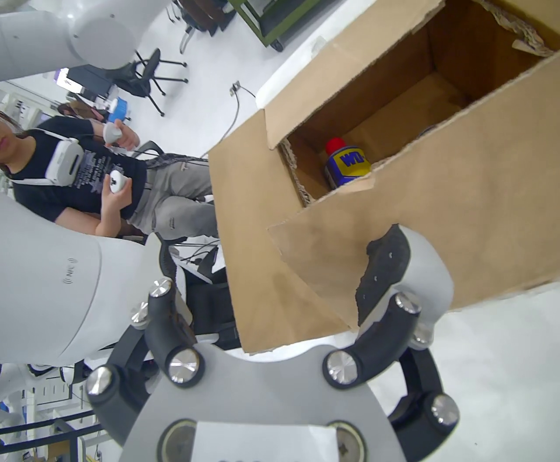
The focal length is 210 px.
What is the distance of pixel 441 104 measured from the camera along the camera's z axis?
0.292 m

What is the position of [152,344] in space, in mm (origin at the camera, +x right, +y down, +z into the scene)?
(-41, 40, 66)

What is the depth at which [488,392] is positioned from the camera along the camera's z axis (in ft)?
0.680

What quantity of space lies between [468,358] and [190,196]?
1.037 metres

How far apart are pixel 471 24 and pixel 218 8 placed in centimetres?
308.9

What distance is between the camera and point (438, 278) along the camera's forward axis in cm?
7.4

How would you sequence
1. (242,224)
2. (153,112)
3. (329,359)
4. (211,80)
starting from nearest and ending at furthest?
(329,359)
(242,224)
(211,80)
(153,112)

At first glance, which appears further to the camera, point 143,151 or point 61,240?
point 143,151

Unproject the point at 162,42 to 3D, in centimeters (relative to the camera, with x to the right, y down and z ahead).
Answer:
(-188.2, -294.4, 321.0)

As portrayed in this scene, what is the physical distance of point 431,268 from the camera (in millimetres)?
75

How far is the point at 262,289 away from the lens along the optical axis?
8.92 inches

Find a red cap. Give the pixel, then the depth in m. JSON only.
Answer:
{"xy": [335, 145], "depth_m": 0.350}

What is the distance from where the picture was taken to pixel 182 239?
933 millimetres

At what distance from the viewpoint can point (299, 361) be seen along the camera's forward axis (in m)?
0.058

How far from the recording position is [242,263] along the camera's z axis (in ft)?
0.818

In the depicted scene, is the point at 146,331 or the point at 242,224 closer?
the point at 146,331

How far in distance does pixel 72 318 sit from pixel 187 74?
3248mm

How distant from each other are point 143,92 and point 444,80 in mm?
3437
